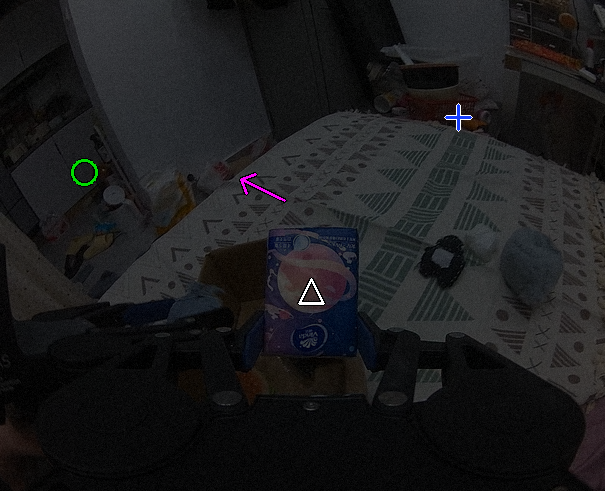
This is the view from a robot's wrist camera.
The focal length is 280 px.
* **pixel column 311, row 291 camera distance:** 5.2 inches
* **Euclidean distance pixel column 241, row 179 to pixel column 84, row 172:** 84.8 inches
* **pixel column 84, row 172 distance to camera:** 68.7 inches
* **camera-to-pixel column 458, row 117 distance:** 24.4 inches
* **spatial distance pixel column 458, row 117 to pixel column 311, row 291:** 28.6 inches
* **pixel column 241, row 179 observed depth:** 23.5 inches
